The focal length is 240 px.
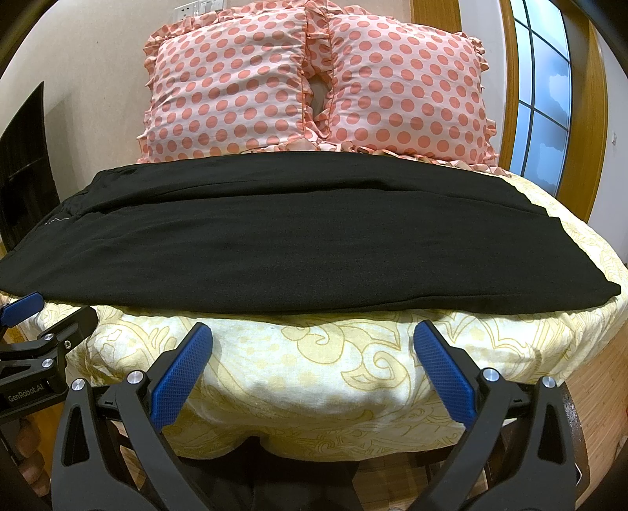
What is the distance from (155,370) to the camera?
0.219 feet

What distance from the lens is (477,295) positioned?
11.4 centimetres

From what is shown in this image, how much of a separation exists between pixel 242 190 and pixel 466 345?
9.38 inches

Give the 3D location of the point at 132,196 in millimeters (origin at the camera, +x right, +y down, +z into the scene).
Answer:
(-246, -81, 255)

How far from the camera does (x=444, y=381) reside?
72 millimetres

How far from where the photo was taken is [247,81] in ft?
1.35

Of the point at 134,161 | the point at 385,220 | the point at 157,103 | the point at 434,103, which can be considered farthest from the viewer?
the point at 134,161

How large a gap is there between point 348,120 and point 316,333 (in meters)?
0.47

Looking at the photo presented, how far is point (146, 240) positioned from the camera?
0.17 metres

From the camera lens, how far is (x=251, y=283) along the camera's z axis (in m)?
0.13

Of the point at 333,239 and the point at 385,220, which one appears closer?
the point at 333,239

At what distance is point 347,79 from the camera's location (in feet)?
1.37

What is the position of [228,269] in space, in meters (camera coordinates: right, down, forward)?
(-0.050, 0.008, 0.137)

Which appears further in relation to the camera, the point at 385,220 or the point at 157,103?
the point at 157,103

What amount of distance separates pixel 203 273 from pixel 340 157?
0.27 metres

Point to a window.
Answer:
(543, 102)

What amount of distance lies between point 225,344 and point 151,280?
72 millimetres

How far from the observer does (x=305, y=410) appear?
0.284 feet
